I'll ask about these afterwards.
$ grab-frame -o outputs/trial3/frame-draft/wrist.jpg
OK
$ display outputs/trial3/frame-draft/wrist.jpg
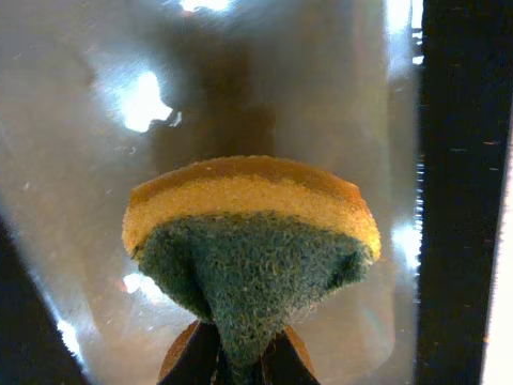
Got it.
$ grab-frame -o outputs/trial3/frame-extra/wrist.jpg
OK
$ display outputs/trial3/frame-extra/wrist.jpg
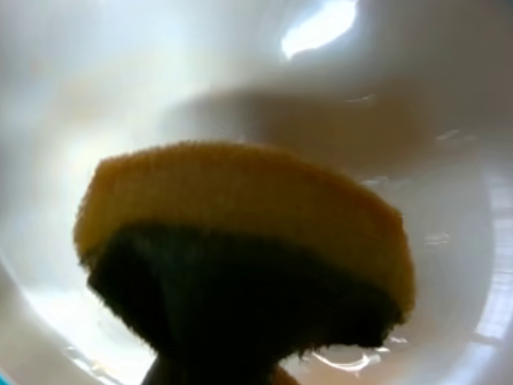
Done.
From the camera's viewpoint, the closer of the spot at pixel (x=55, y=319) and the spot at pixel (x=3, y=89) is the spot at pixel (x=3, y=89).
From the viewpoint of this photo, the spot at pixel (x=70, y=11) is 104 mm away.
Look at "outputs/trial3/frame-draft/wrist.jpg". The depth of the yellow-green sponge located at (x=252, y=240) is 73 mm.
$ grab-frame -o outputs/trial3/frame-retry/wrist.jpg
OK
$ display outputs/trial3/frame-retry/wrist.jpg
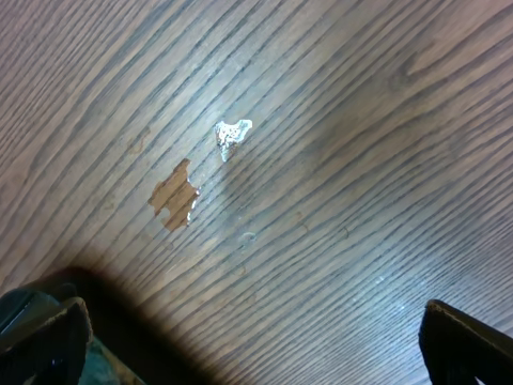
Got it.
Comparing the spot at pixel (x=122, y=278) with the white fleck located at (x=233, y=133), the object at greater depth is the spot at pixel (x=122, y=278).
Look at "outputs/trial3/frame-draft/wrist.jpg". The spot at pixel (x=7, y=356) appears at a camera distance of 130 mm.
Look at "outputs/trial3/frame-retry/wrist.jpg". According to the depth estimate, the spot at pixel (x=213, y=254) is 228 mm from the camera.
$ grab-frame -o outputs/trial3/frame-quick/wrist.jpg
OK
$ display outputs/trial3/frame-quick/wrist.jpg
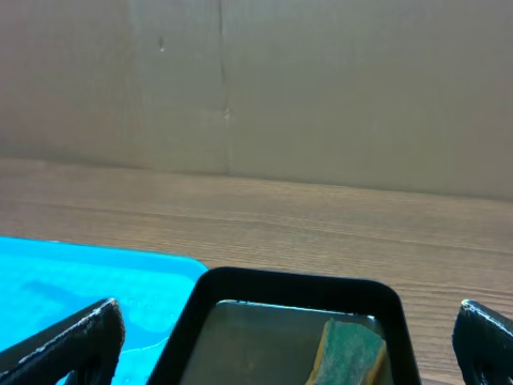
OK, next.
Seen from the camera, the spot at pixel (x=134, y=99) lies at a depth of 633 mm.
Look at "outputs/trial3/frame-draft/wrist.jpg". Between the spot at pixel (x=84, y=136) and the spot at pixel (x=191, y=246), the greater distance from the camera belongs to the spot at pixel (x=84, y=136).
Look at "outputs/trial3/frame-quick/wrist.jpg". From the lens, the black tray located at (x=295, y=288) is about 337 mm away.
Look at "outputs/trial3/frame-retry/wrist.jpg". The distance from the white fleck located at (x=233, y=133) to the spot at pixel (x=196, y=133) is 22 mm.
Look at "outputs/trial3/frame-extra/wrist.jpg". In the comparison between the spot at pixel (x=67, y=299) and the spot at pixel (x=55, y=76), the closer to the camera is the spot at pixel (x=55, y=76).
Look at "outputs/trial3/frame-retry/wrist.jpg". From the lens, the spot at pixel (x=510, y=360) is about 63 mm away.
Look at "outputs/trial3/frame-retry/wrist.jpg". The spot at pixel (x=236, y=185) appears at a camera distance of 215 mm.
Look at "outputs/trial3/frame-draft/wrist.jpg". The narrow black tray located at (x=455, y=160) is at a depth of 127 mm.
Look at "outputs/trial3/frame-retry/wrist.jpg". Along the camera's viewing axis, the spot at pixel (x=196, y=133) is 210 mm out.
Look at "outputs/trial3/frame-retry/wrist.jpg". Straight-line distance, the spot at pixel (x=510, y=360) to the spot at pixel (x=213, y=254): 181 mm.
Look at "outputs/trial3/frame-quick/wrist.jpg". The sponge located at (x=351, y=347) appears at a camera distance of 265 mm.
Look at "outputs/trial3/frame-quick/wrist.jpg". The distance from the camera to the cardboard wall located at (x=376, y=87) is 535 mm.
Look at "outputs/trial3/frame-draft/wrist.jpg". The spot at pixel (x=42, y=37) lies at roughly 110 mm from the camera.
